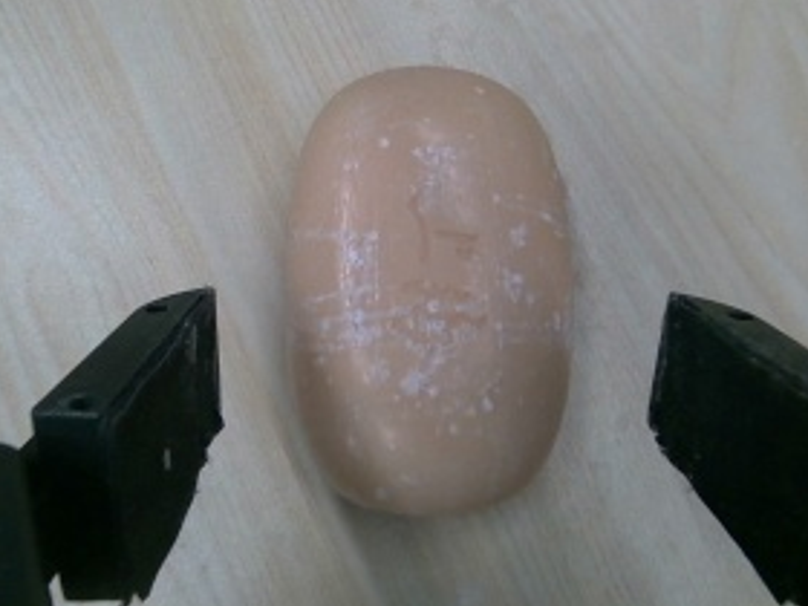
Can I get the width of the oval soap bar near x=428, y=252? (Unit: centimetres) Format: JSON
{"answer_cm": 5.5}
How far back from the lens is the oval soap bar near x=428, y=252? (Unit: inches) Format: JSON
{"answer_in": 4.7}
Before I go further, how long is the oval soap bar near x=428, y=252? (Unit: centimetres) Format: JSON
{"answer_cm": 9.0}
